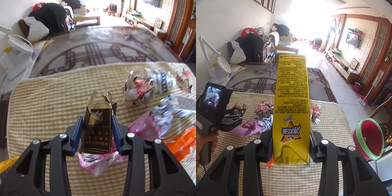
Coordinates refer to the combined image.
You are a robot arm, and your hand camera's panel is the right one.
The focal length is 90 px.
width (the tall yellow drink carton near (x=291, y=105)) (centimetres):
4
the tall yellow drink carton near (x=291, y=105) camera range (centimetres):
9
